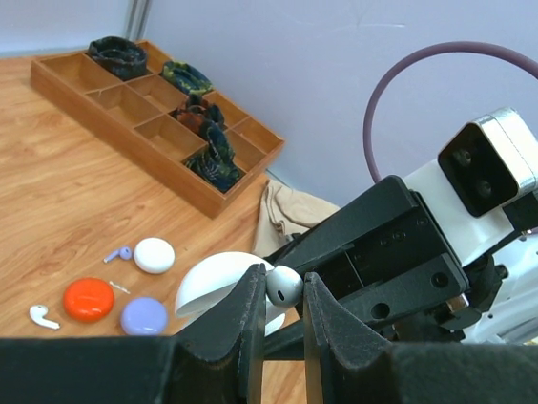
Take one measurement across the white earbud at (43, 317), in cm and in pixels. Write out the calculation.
Physical span ≈ 3.1 cm
Edge pixels: (32, 306), (54, 328)
Span in pixels = √((54 - 32)² + (328 - 306)²) = 31 px
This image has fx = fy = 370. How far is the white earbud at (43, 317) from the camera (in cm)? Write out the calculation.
Depth = focal length · physical span / span in pixels = 370 · 3.1 / 31 = 37.0 cm
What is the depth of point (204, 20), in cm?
73.2
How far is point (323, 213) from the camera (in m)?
0.685
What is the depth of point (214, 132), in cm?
56.3
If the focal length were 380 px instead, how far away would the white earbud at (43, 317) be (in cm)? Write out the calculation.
Depth = focal length · physical span / span in pixels = 380 · 3.1 / 31 = 38.0 cm
